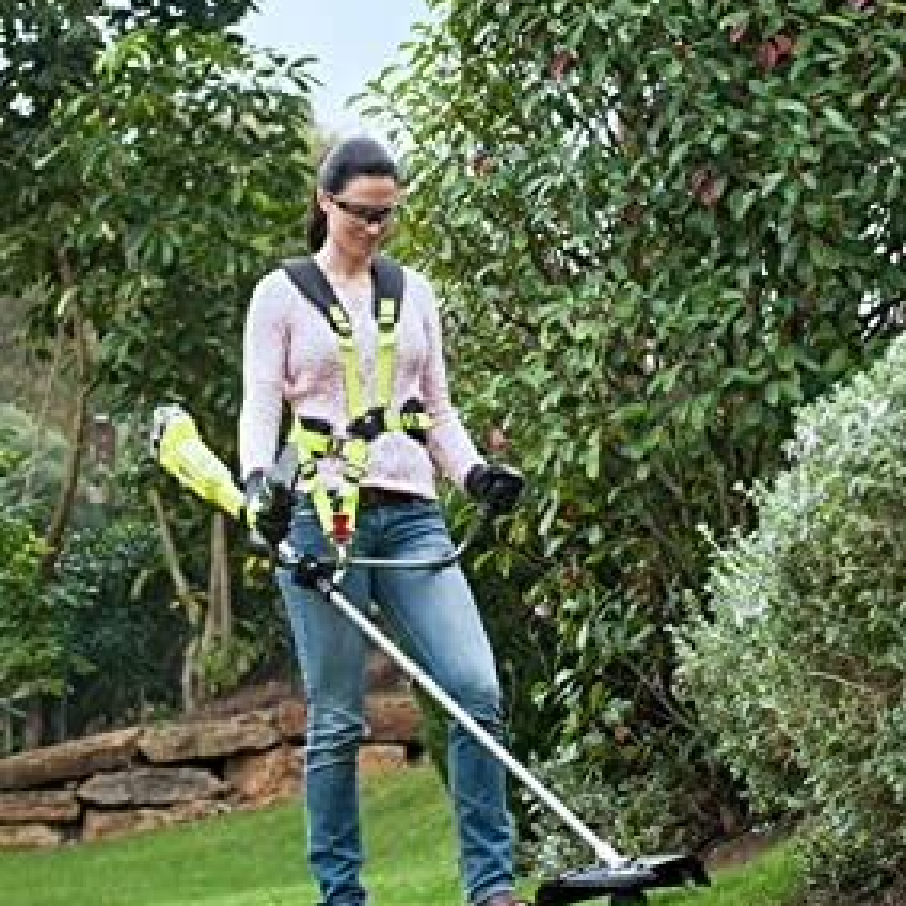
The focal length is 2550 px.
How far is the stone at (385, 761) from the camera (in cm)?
1319.5
